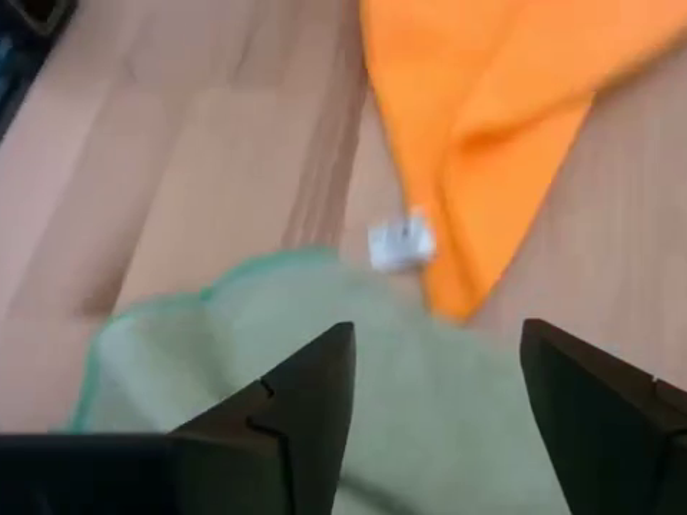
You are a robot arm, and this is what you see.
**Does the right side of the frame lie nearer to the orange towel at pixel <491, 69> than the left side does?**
Yes

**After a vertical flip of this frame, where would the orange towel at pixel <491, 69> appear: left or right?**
Right

